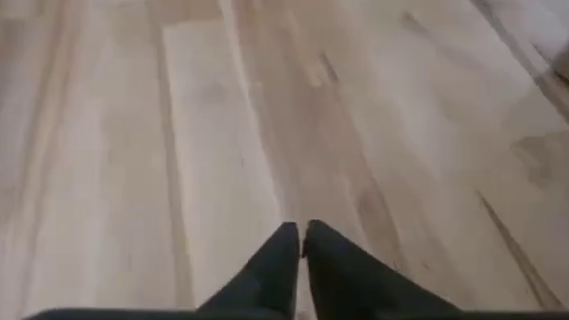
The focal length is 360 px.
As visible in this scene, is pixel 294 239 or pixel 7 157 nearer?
pixel 294 239

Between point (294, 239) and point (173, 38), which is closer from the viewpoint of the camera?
point (294, 239)

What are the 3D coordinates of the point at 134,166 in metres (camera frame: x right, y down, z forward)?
(-0.085, 0.004, 0.196)

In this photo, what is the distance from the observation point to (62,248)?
17.0 cm

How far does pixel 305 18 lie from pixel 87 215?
198mm

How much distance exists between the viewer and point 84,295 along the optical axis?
0.517 ft

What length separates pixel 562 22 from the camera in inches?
10.23

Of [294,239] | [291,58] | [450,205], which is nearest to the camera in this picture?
[294,239]

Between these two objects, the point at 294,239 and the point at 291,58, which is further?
the point at 291,58

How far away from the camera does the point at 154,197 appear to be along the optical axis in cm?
18.5

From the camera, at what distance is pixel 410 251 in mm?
170

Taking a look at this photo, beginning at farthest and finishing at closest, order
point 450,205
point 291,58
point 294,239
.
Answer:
point 291,58, point 450,205, point 294,239

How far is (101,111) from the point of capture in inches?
8.56

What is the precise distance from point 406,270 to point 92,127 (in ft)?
0.638

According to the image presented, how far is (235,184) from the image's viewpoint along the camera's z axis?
19.0 cm

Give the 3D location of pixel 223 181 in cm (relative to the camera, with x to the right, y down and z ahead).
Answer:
(-3.3, 1.2, 19.1)

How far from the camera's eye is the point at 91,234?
0.571 ft

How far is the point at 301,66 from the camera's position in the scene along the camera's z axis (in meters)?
0.238

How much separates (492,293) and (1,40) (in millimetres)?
354

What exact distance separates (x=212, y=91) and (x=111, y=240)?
109 millimetres

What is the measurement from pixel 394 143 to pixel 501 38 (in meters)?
0.122

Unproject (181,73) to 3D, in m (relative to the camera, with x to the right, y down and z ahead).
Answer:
(-0.069, -0.058, 0.235)

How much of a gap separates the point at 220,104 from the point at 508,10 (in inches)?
8.67
